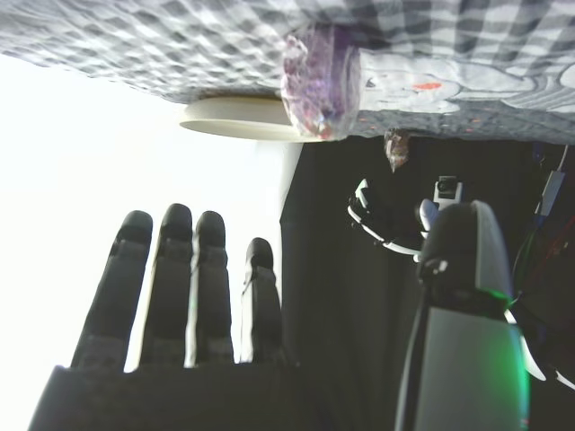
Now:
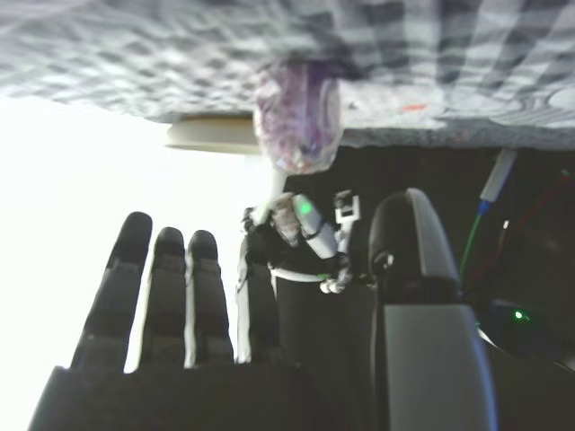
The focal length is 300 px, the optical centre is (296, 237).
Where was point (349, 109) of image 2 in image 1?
[366, 86]
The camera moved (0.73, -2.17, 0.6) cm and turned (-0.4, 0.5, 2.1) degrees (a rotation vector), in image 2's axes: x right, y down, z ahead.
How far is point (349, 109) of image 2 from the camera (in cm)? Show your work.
Same point in image 1: (366, 86)
Lens distortion: small
With the camera's turn undone = (366, 86) rotated by (0.4, -0.5, -2.1) degrees = (358, 81)
Parallax in y = 81 - 109 = -28 px
Pixels from centre = 81 - 237 = -156 px
Depth = (focal length * move down - pixels from centre * move ahead) / parallax = (300 * (-2.17) - (-156) * 0.6) / (-28) = (-651 - (-93.6)) / (-28) = -557.4 / (-28) = 19.9 cm
